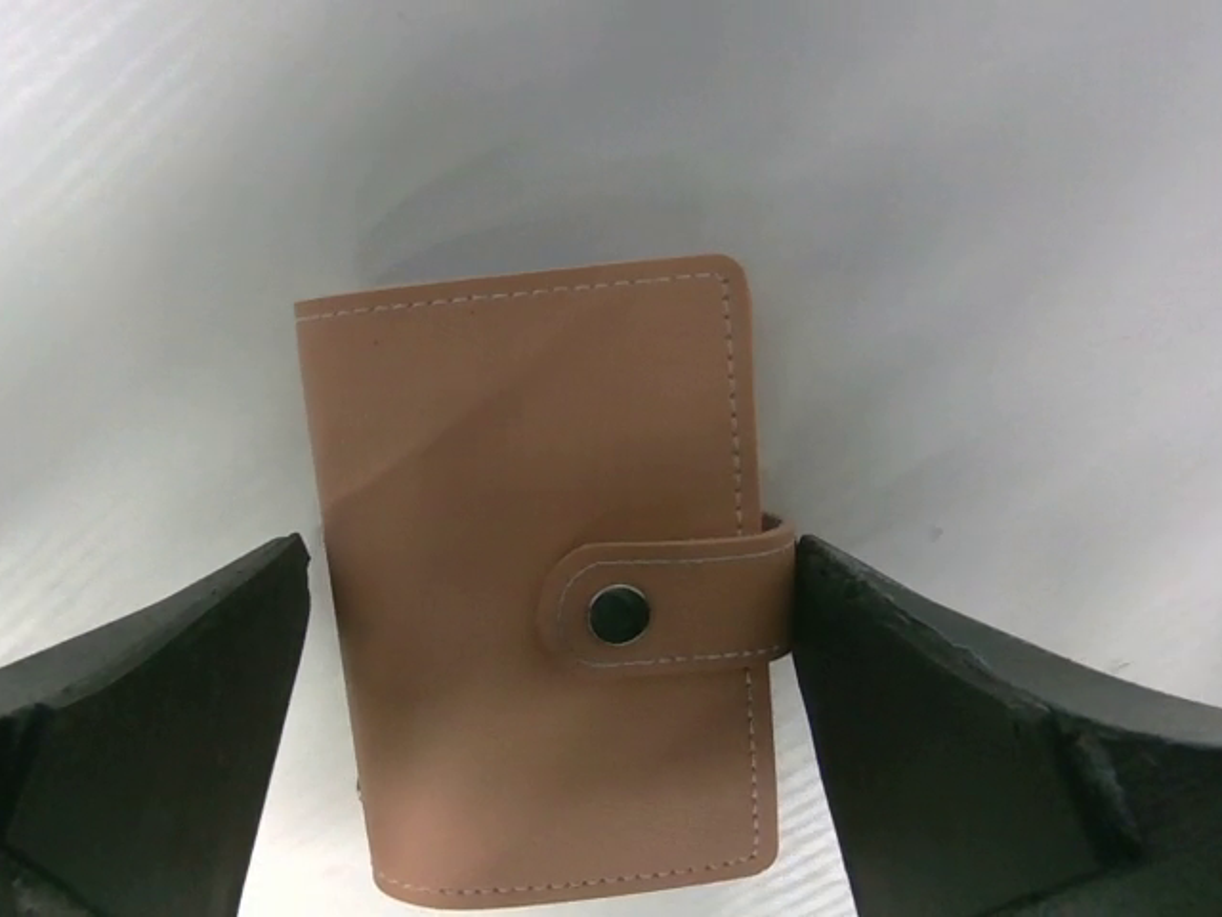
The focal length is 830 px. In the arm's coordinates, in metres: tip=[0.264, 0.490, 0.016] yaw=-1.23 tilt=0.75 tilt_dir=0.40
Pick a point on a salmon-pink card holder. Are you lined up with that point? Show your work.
Salmon-pink card holder: at (548, 572)
Where the gripper would land if lowered vertically: (540, 554)
Gap right in the picture ≈ 0.003 m
Gap up in the picture ≈ 0.002 m
Picture right, in the arm's axes = (cos(yaw), sin(yaw)) = (cos(-1.23), sin(-1.23)) = (0.334, -0.942)
Picture up, in the arm's axes = (-sin(yaw), cos(yaw)) = (0.942, 0.334)
Move = gap right × picture right + gap up × picture up = 0.003 × (0.334, -0.942) + 0.002 × (0.942, 0.334) = (0.003, -0.002) m
New position = tip + move = (0.264, 0.490) + (0.003, -0.002) = (0.267, 0.488) m
Distance to move = √(0.003² + (-0.002)²) = 0.004 m
Lined up (within 0.02 m)? 0.004 < 0.02, so yes
